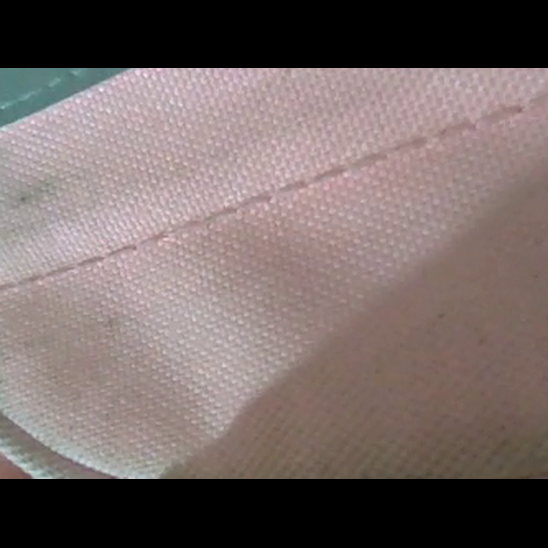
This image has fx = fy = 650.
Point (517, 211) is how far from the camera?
60 millimetres
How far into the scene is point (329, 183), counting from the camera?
67 millimetres
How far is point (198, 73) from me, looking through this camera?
73 millimetres
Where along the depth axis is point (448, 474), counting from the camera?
63 millimetres
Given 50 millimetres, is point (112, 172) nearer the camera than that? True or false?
false
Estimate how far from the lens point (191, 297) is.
73 millimetres
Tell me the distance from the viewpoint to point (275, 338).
69 millimetres
